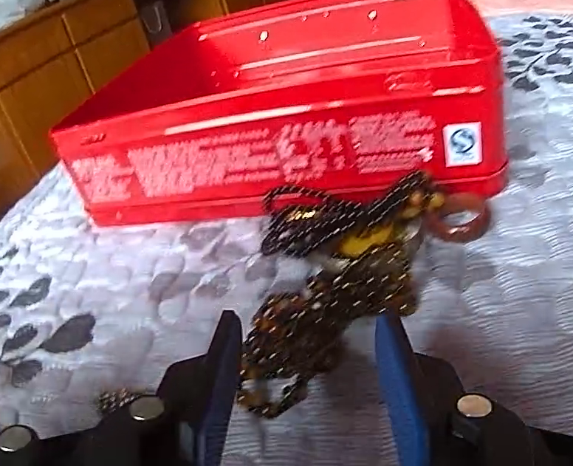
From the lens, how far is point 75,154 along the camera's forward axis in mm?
233

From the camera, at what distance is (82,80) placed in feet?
5.10

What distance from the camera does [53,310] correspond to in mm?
212

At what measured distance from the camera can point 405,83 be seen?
6.68 inches

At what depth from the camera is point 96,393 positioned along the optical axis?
16.2 cm

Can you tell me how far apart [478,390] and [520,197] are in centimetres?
10.1

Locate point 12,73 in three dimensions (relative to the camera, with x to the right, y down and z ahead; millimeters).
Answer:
(-958, -534, 1297)

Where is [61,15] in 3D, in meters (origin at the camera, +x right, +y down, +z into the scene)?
(-0.859, -0.798, 1.414)

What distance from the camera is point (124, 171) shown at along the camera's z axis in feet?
0.76

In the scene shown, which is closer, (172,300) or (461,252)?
(461,252)

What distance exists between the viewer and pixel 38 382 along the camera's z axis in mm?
172

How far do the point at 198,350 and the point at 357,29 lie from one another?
0.31 meters

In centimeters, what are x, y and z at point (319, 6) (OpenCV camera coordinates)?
(2.7, -19.6, 35.9)

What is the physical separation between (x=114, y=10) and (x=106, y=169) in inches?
68.71

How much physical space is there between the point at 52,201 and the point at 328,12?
279 mm

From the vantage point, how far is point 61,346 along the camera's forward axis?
0.616 feet

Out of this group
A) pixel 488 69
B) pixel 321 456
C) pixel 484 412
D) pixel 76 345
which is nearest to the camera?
pixel 484 412

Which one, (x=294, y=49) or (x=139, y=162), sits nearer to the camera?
(x=139, y=162)

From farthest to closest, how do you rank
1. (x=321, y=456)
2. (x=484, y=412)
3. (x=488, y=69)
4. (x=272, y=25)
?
(x=272, y=25) > (x=488, y=69) > (x=321, y=456) > (x=484, y=412)

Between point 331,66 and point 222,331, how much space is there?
13.02 inches

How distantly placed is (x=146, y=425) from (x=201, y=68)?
386 mm

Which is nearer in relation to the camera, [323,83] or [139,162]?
[323,83]

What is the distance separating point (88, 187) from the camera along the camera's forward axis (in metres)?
0.25
